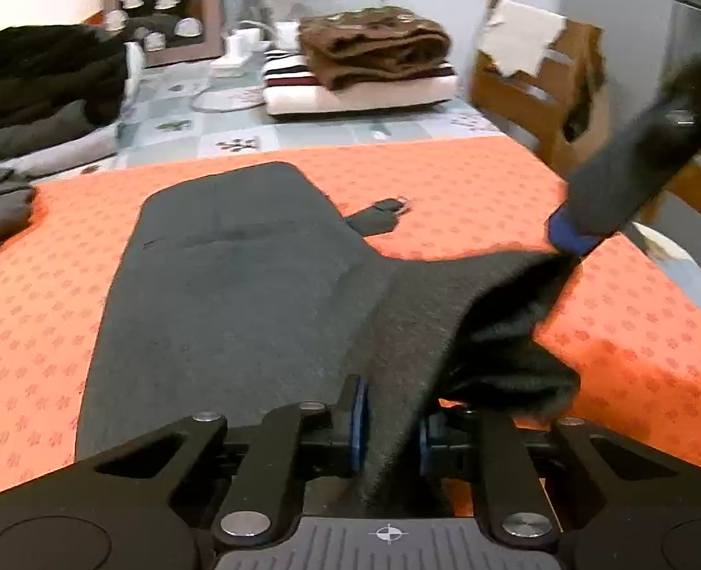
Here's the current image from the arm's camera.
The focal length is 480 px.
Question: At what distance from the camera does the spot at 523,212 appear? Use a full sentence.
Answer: As far as I can tell, the spot at 523,212 is 44 centimetres from the camera.

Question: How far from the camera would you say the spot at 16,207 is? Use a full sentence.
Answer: The distance between the lens and the spot at 16,207 is 42 centimetres.

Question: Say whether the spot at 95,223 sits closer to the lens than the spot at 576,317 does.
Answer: no

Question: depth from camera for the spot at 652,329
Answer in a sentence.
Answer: The camera's distance to the spot at 652,329 comes out to 32 centimetres.

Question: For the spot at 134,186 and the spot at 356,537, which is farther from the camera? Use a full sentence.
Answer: Seen from the camera, of the spot at 134,186 and the spot at 356,537 the further one is the spot at 134,186.

